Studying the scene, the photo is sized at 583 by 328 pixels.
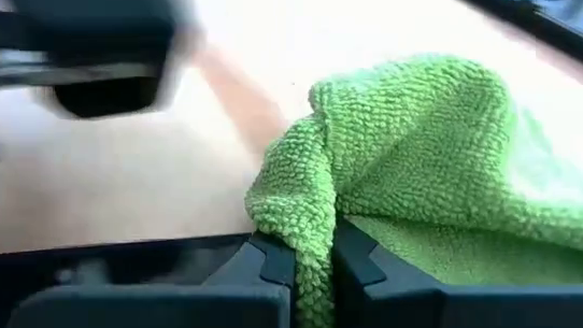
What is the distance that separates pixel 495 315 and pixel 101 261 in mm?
112

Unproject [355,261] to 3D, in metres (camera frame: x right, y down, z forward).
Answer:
(0.012, 0.019, 0.068)

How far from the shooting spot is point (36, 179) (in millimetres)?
125

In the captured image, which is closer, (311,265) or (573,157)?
(311,265)

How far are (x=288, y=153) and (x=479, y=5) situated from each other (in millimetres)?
376

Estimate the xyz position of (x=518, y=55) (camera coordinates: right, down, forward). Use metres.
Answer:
(0.195, -0.093, 0.305)

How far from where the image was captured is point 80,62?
82mm

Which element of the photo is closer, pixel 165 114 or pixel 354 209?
pixel 354 209

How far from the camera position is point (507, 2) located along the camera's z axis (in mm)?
352

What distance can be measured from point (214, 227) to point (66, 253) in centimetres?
4.9

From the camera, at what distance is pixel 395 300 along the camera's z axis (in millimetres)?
46

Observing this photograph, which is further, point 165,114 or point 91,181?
point 165,114

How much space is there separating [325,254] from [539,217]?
0.086m

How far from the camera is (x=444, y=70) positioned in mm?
111

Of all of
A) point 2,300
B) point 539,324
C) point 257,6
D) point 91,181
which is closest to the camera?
point 539,324

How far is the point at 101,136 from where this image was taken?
0.146 meters

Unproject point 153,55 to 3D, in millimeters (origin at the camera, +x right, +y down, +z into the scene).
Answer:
(-36, -28, 89)

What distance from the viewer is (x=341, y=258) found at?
0.070 metres

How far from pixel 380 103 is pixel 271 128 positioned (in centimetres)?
7.5

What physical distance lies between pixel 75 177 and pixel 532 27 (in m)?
0.404

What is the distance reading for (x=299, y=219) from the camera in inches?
3.11

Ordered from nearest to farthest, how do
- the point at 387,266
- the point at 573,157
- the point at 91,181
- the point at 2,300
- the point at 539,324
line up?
the point at 539,324 → the point at 387,266 → the point at 2,300 → the point at 91,181 → the point at 573,157

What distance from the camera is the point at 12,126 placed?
0.455 feet
